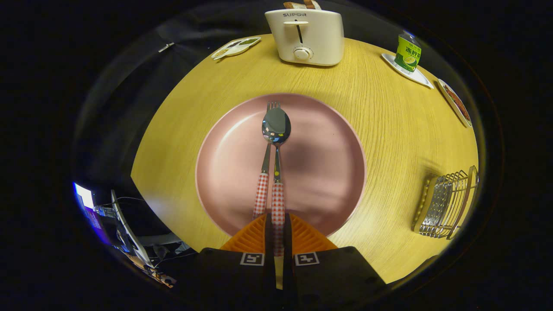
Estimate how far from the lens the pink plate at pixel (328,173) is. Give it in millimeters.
151 millimeters.
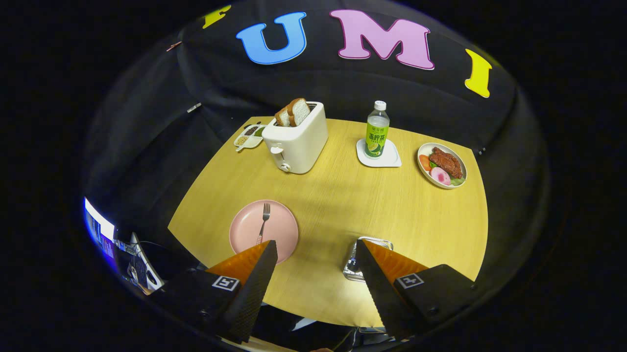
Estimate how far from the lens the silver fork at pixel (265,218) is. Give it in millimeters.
413 millimeters.
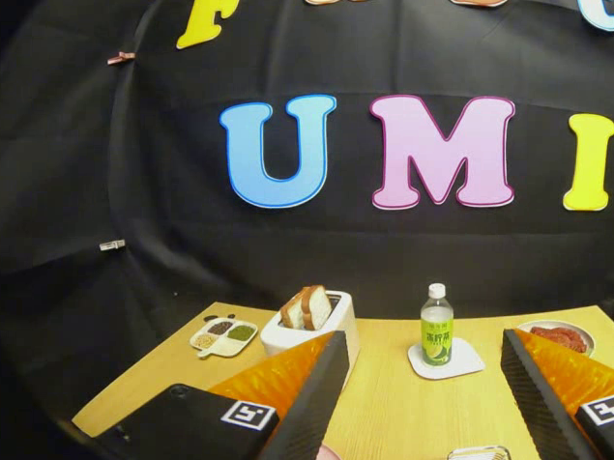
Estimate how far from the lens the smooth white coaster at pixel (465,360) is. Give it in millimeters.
528 millimeters.
